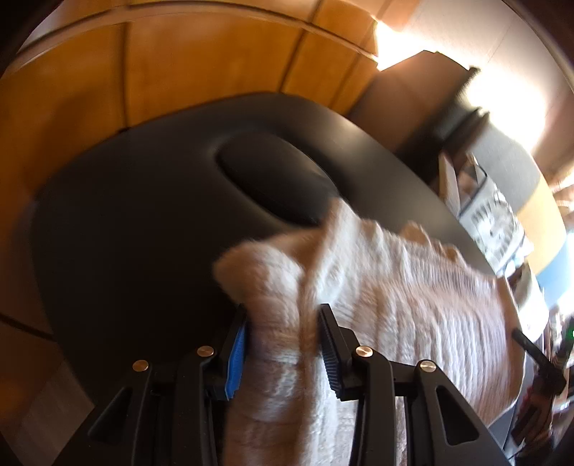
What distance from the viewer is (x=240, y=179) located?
0.630 feet

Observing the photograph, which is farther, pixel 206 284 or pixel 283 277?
pixel 206 284

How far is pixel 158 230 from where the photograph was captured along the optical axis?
145 millimetres

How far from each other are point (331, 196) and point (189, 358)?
193mm

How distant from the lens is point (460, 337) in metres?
0.142

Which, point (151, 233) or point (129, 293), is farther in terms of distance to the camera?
point (151, 233)

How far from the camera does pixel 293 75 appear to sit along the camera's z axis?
0.405 meters

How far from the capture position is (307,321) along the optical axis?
4.06 inches

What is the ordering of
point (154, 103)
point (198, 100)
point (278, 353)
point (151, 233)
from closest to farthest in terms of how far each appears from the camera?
point (278, 353)
point (151, 233)
point (154, 103)
point (198, 100)

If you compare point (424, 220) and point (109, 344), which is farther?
point (424, 220)

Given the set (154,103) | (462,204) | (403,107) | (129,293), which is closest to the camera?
(129,293)

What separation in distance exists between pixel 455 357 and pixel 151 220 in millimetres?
284

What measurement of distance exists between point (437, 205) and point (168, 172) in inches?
15.37

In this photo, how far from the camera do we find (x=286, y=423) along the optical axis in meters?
0.080

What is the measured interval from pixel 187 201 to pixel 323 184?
0.136m

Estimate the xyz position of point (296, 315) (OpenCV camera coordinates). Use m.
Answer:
(0.006, 0.032, 0.102)

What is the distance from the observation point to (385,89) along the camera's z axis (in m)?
0.784

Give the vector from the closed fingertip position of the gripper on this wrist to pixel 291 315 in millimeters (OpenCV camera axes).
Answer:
(4, -3, -30)

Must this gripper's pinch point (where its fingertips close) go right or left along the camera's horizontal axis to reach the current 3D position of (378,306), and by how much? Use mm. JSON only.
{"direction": "right", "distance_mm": 67}

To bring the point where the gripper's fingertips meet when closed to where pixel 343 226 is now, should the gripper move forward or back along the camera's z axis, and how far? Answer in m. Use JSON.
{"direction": "forward", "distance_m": 0.023}

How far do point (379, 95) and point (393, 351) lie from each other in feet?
3.824

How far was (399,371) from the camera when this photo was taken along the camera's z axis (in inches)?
2.47

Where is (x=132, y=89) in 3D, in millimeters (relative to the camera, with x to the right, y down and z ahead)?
(-187, -199, 170)

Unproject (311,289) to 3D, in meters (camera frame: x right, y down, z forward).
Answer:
(0.015, 0.021, 0.114)

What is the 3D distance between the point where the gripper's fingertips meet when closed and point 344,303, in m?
0.040

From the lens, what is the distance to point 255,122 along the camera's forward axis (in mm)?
255
